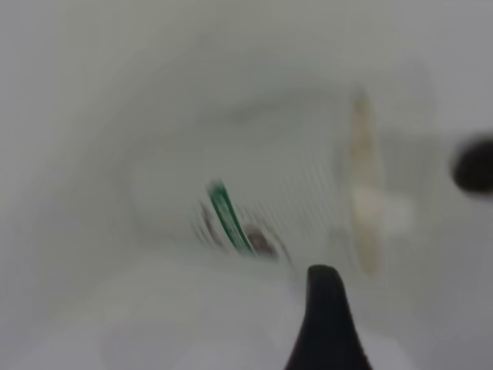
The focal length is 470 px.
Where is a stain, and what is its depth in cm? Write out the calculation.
Location: (474, 165)
Edge pixels: (471, 139), (471, 194)
Apparent size = 194 − 139 = 55 px
Real size ≈ 3.0 cm
Depth = focal length × real size / apparent size = 470 × 3.0 / 55 = 25.6 cm
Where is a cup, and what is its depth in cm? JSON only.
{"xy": [276, 200], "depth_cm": 29.9}
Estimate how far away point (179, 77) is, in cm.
31.4
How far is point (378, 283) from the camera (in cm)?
28.3
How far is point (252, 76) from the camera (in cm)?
30.0
